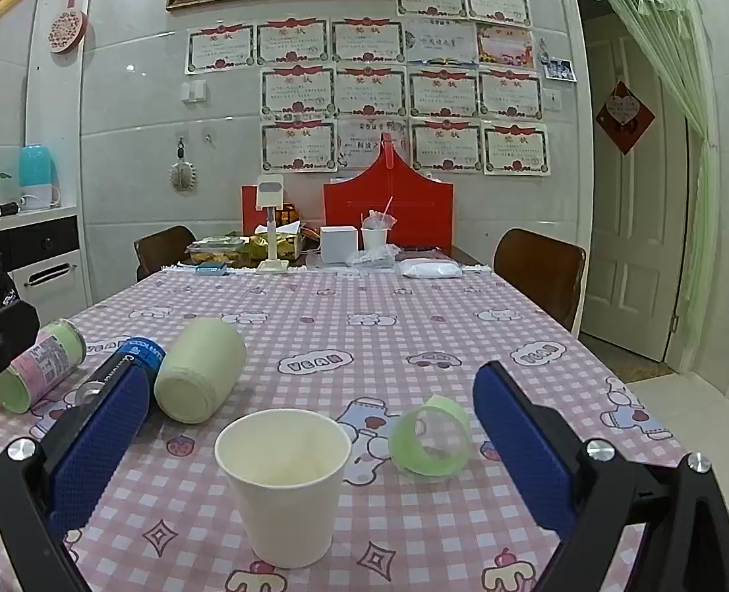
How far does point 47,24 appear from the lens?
3.637ft

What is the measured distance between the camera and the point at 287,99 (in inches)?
51.98

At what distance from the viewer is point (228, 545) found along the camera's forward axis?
221mm

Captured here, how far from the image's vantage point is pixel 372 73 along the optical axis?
130.2cm

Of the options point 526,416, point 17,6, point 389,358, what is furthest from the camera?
point 17,6

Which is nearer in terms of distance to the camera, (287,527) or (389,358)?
(287,527)

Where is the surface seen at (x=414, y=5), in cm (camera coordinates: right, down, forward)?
(22.5, -105.8, 122.5)

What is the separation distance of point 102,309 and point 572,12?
1.89 metres

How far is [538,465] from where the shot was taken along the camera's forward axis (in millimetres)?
82

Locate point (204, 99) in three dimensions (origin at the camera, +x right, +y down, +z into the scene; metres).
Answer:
(-0.587, -0.730, 1.305)

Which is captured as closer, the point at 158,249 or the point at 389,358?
the point at 389,358

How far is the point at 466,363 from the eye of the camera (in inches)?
19.66

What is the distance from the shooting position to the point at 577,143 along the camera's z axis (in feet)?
4.52

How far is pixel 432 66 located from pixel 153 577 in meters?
1.54

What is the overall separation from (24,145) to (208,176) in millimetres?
973

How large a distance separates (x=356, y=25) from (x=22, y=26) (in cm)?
155.8

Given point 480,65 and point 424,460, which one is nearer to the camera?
point 424,460

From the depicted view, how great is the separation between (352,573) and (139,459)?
20.2cm

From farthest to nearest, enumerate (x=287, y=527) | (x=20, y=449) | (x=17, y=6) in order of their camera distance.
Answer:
(x=17, y=6) → (x=287, y=527) → (x=20, y=449)

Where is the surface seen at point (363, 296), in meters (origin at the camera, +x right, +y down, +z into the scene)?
(-0.002, 0.001, 0.778)

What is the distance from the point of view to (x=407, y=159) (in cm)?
139.2

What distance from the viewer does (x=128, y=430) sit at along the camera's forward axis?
0.09m

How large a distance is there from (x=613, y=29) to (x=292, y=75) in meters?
1.91
